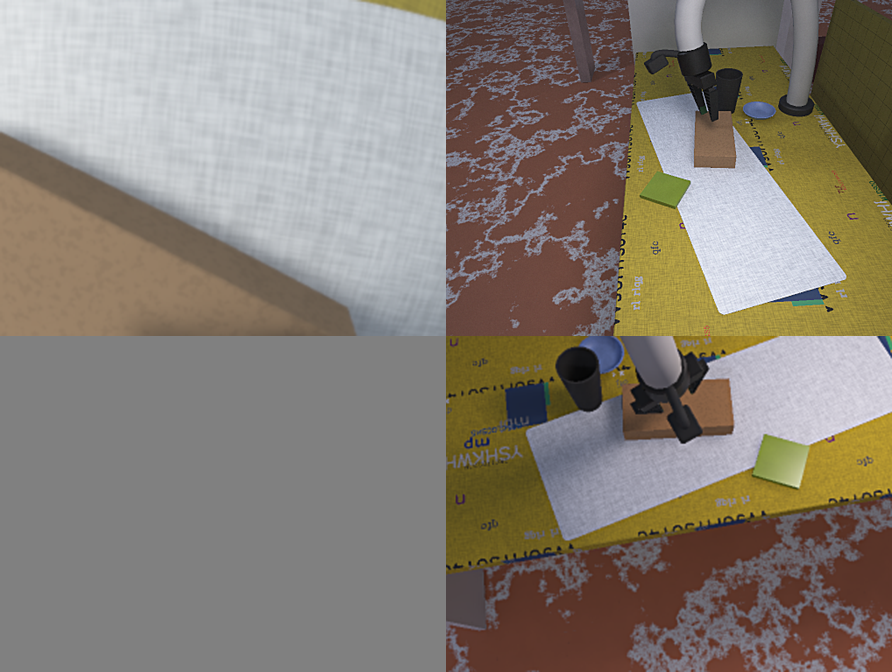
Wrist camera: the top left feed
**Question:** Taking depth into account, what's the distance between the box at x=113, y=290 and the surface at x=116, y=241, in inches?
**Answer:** 0.8 in.

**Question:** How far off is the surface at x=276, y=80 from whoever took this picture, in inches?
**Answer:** 7.2 in.

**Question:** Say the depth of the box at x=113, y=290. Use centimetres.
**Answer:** 17.2 cm.

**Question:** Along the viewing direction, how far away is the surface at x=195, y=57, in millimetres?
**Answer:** 183 mm.

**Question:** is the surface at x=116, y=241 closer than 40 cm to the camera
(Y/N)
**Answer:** Y.

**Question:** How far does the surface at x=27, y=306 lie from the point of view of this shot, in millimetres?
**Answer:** 176 mm.

